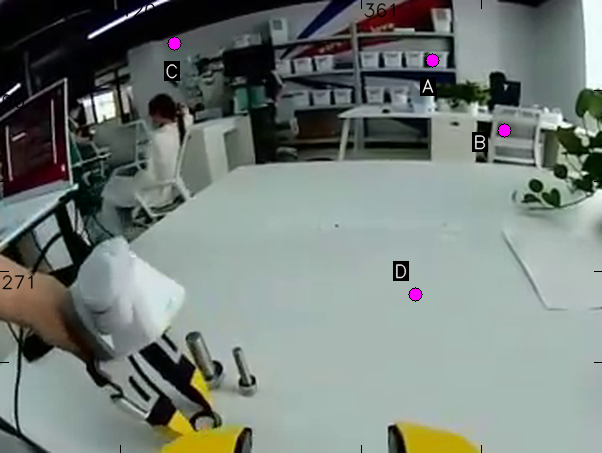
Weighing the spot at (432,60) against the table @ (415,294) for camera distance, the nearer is the table @ (415,294).
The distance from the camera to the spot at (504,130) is nine feet.
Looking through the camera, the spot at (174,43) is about eighteen feet away.
